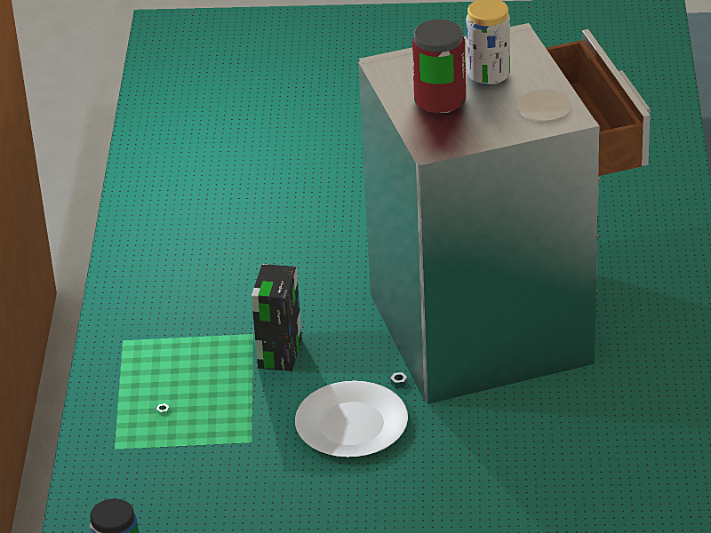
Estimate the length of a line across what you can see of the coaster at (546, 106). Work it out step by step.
Physical span ≈ 8.8 cm
Edge pixels: (517, 106), (571, 106)
Span in the image = 571 - 517 = 54 px
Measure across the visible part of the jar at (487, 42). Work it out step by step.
Physical span ≈ 7.1 cm
Edge pixels: (467, 42), (509, 42)
Span in the image = 509 - 467 = 42 px
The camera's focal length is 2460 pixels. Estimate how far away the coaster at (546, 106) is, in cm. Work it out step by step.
Distance = focal length · physical span / span in the image = 2460 · 8.8 / 54 = 400.9 cm
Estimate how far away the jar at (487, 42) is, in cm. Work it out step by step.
Distance = focal length · physical span / span in the image = 2460 · 7.1 / 42 = 415.9 cm
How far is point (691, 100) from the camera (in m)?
5.00
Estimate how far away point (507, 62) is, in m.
4.15
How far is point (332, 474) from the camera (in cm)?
418.0
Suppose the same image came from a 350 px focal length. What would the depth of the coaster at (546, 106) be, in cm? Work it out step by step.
Distance = focal length · physical span / span in the image = 350 · 8.8 / 54 = 57.0 cm
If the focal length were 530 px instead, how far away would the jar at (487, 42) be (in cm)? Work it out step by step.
Distance = focal length · physical span / span in the image = 530 · 7.1 / 42 = 89.6 cm
